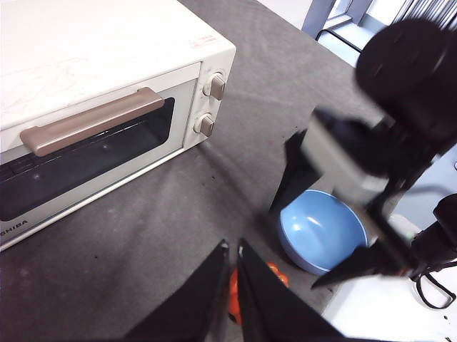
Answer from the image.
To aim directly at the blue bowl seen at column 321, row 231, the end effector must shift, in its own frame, down.
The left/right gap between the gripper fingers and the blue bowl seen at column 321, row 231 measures 5.6 in to the right.
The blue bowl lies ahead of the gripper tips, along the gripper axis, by 13.5 in.
